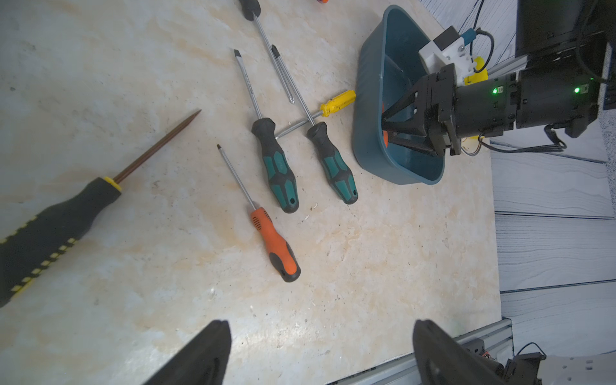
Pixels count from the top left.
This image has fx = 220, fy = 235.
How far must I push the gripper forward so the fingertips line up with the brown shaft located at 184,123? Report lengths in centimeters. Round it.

About 15 centimeters.

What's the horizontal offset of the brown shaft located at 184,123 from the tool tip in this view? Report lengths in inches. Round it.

Left by 5 inches.

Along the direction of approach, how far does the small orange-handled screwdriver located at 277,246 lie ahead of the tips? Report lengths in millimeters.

About 123 millimeters.

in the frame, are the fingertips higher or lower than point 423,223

Lower.

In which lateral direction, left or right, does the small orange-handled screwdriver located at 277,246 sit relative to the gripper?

Left.

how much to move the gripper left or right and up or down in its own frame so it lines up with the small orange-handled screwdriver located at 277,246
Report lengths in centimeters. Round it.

Left by 4 centimeters, down by 5 centimeters.

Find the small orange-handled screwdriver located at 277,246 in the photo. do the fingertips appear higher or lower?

Lower.

